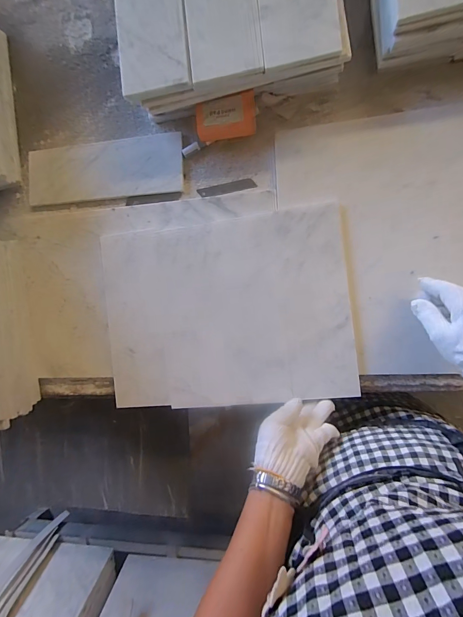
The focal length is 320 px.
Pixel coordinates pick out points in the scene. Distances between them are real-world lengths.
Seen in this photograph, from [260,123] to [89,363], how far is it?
0.501m

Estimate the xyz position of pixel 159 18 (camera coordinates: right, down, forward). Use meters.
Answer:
(-0.102, -0.410, 0.450)

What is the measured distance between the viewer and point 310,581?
8.70 inches

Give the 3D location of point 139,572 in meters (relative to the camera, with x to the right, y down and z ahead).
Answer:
(-0.337, 0.969, 1.159)

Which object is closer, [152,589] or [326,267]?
[326,267]

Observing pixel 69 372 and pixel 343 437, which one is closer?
pixel 343 437

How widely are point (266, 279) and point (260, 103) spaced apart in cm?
27.9

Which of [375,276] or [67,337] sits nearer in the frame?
[375,276]

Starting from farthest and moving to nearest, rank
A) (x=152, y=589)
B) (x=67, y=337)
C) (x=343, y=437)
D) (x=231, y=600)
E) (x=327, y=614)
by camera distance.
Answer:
(x=152, y=589)
(x=67, y=337)
(x=343, y=437)
(x=231, y=600)
(x=327, y=614)

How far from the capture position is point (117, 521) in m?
1.400

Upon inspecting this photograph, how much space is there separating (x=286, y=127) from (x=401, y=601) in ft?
1.843

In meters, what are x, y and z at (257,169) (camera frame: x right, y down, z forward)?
(0.043, -0.230, 0.524)

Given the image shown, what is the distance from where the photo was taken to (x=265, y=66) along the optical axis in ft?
1.417

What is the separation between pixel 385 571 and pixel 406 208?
0.458m

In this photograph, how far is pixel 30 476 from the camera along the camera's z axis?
29.81 inches

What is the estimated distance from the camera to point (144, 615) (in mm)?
1033

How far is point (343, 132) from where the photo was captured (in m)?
0.484

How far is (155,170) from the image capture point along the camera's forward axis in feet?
1.787

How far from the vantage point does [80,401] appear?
2.358ft

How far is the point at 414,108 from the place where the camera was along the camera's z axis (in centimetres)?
47.7

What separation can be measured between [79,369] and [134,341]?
0.120 meters

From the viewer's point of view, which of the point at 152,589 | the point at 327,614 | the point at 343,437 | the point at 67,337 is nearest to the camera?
the point at 327,614

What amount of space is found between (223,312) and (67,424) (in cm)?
48.3
